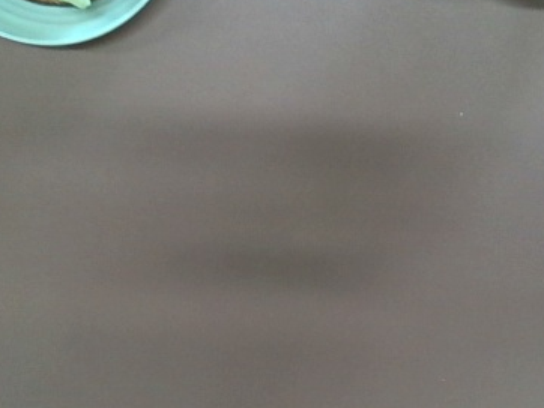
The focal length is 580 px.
Operator: Estimate depth: the point at (x=335, y=102). I need it in mm. Leave out the unit.
Robot: 425
Operator: From the camera, how far is the point at (x=426, y=212), in mm? Leave out the unit.
Robot: 443
Operator: What's the camera depth reading for the point at (x=392, y=347), in mm? Leave out the unit.
Robot: 476
Operator: Need depth of the point at (x=209, y=102) from the camera. I need it in mm. Leave out the unit.
Robot: 431
